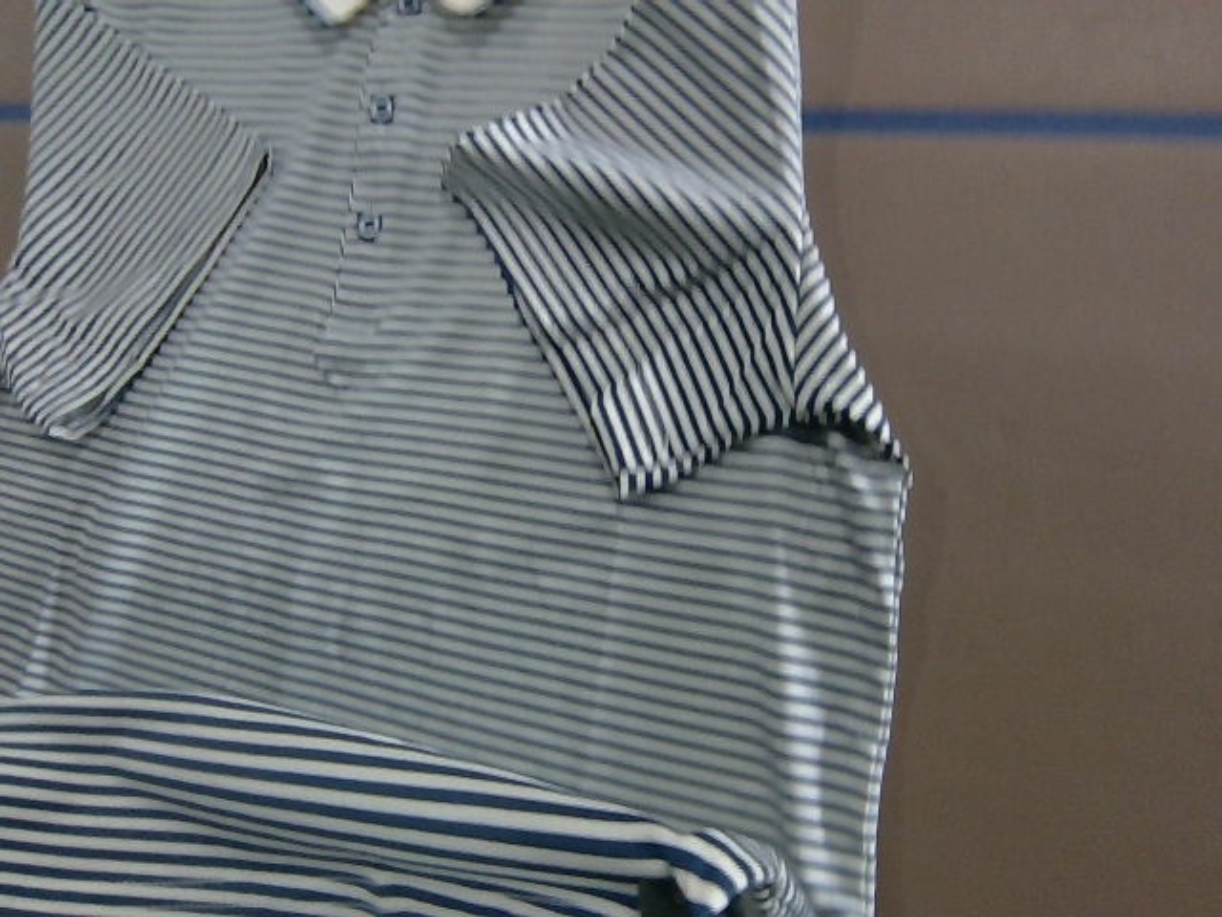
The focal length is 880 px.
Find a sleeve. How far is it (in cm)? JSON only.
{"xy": [142, 180], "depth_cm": 41.9}
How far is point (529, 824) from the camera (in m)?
0.284
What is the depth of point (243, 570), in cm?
37.7
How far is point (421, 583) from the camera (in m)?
0.353
